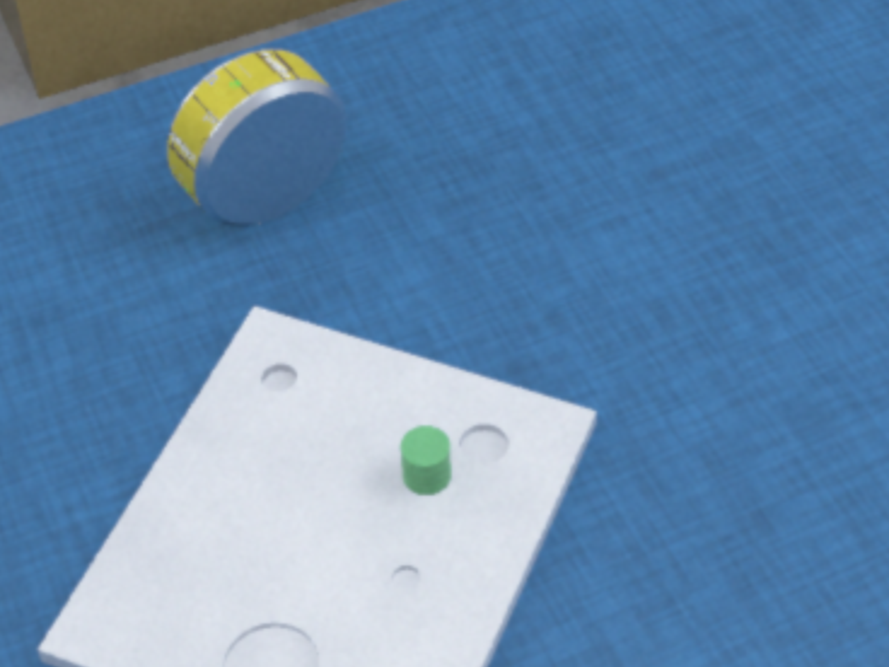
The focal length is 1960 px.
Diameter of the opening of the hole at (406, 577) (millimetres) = 12
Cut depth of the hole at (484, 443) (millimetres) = 5
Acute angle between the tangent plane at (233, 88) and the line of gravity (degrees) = 76
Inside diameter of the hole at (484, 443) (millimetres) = 22
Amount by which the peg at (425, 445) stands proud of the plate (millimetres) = 21
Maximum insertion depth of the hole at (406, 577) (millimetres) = 3
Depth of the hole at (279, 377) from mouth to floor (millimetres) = 6
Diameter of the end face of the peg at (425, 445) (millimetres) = 21
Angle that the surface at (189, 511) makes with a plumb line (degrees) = 90
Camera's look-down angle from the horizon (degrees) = 50
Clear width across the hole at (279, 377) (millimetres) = 16
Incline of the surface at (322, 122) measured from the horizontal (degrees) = 90
